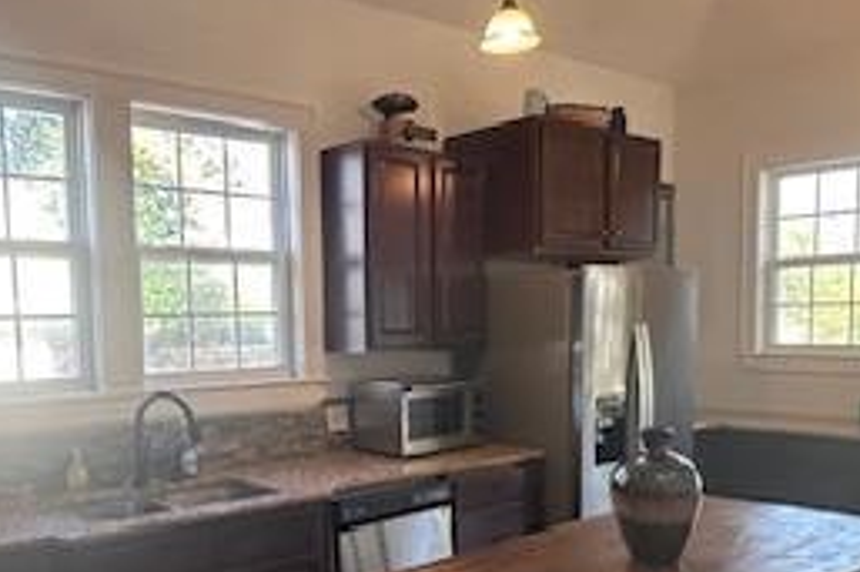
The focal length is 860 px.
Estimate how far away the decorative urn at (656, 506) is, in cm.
200.4
